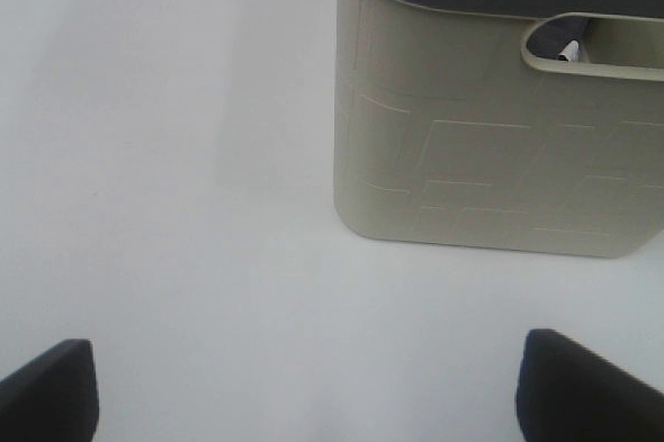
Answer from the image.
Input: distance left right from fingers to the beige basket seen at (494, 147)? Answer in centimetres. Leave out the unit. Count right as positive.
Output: 9.8
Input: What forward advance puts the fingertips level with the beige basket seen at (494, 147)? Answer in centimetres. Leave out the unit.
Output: 17.3
